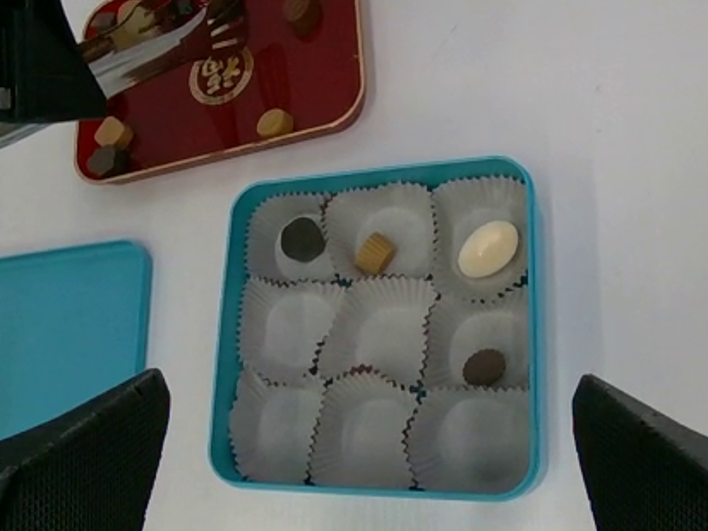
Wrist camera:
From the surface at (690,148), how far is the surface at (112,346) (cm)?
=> Best guess: 40.6 centimetres.
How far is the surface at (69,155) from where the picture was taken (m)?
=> It's roughly 0.562 metres from the lens.
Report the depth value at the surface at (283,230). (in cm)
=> 44.7 centimetres from the camera.
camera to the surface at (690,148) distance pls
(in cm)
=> The depth is 38.8 centimetres.
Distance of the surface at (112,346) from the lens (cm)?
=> That's 49.0 centimetres.
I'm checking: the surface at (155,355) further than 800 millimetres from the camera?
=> No
